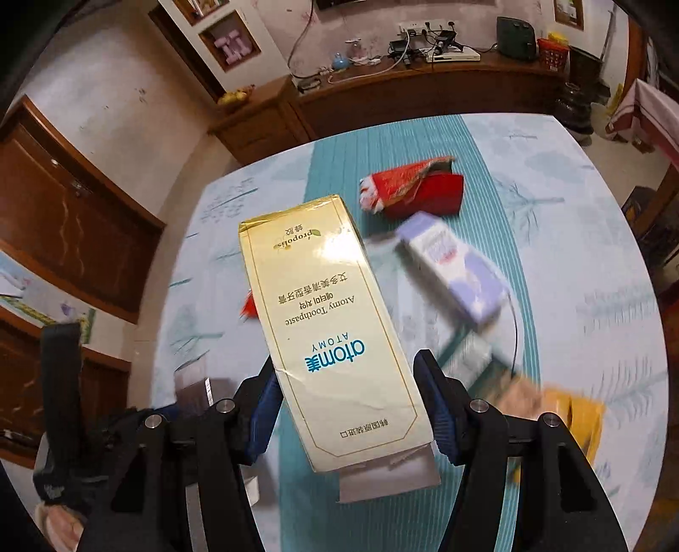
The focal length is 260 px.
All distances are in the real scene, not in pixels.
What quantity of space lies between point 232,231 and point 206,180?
6.883ft

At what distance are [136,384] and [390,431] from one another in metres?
2.003

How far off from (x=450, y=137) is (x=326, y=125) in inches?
58.51

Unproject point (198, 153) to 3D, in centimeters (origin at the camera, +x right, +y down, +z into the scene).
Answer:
(-168.6, -150.5, 227.2)

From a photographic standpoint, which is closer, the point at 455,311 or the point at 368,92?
the point at 455,311

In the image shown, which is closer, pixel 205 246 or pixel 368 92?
pixel 205 246

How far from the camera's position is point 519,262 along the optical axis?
0.193 metres

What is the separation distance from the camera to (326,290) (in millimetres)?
85

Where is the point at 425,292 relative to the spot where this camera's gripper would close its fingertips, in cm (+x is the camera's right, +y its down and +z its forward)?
(6.0, -3.3, 7.7)

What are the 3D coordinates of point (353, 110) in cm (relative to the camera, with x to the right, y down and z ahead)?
(2.6, -110.8, 135.3)

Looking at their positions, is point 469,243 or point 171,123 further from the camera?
point 171,123

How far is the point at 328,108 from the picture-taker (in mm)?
1331

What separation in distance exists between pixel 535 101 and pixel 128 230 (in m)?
3.318

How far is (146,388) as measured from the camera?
1.220 metres

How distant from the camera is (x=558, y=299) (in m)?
0.170

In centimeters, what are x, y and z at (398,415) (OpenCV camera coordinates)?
(1.6, 4.1, 7.8)

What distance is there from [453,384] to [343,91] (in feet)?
5.446

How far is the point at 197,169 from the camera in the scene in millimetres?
2079

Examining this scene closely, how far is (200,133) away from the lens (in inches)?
92.88

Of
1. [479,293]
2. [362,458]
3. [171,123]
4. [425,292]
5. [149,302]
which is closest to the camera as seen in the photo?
[362,458]

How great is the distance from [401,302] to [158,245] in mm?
2355

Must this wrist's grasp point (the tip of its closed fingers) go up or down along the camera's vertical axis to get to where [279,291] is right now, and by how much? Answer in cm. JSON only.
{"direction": "up", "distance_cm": 3.6}

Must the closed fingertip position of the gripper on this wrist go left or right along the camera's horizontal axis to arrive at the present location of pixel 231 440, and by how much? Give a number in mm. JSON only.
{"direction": "left", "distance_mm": 35}

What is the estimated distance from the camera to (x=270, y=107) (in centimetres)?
120.2

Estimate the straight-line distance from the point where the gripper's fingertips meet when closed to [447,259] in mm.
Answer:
103

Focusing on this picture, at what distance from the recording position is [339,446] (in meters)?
0.076

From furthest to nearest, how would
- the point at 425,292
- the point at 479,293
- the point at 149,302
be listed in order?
the point at 149,302 → the point at 425,292 → the point at 479,293
